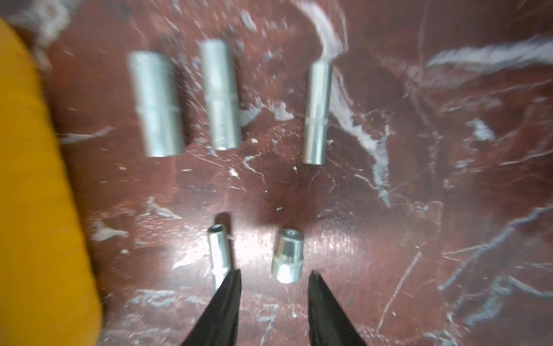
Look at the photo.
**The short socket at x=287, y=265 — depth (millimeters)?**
Somewhere near 119 millimeters.

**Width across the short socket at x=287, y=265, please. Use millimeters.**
Around 18 millimeters across.

